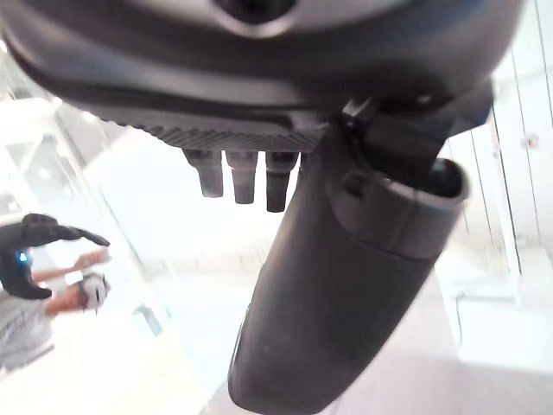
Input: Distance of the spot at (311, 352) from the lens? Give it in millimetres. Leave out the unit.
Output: 85
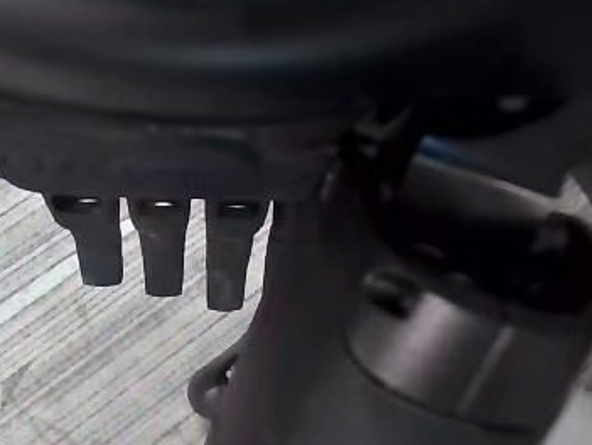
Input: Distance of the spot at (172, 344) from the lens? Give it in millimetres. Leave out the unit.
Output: 527
